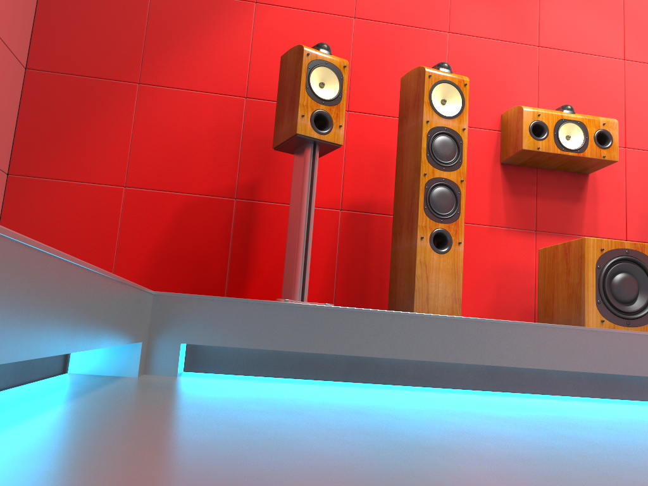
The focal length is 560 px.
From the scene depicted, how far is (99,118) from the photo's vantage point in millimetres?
2577

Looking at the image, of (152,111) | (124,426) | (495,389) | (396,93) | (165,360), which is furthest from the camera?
(396,93)

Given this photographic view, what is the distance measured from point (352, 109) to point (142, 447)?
2272mm

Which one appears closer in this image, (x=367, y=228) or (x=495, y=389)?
(x=495, y=389)

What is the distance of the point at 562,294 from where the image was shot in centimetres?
230

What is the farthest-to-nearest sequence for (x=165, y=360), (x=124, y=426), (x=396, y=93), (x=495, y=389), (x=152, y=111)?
(x=396, y=93), (x=152, y=111), (x=495, y=389), (x=165, y=360), (x=124, y=426)

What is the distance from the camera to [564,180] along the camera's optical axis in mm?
2890

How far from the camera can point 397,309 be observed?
7.28 feet

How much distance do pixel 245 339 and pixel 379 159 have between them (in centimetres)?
133

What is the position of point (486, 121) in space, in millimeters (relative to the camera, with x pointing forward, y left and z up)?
(2873, -831, 624)

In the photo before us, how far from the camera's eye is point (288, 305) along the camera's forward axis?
5.88 feet

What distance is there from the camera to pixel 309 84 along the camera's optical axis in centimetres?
214

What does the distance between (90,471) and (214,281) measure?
1970 mm

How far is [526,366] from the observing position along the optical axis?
189cm

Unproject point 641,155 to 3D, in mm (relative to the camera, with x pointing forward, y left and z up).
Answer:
(2980, -1685, 462)

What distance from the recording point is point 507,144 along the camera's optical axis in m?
2.79

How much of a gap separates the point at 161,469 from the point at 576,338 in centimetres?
167

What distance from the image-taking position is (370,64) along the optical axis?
2.82m

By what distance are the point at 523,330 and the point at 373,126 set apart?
130cm

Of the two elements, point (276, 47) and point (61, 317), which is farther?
point (276, 47)

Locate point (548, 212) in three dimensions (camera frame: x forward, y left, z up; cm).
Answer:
(285, -114, 15)

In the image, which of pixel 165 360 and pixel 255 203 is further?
pixel 255 203

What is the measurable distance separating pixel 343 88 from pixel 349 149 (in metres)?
0.54
